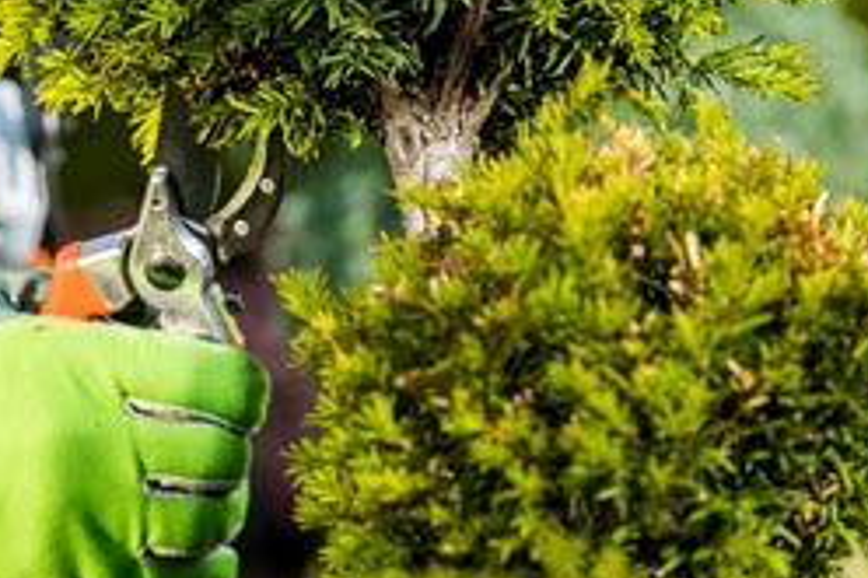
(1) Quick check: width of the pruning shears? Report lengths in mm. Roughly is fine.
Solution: 50 mm
